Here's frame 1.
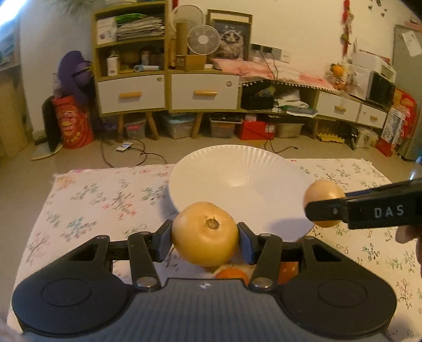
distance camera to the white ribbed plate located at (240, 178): 319 mm.
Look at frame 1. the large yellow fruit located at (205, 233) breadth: 49 mm.
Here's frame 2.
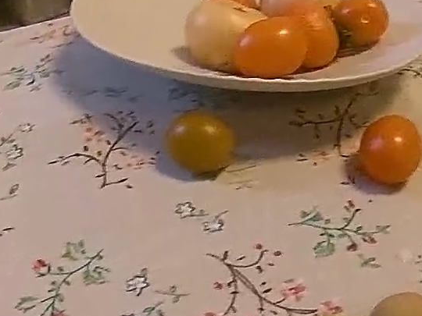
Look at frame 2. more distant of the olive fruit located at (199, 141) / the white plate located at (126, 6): The white plate.
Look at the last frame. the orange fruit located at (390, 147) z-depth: 257 mm.
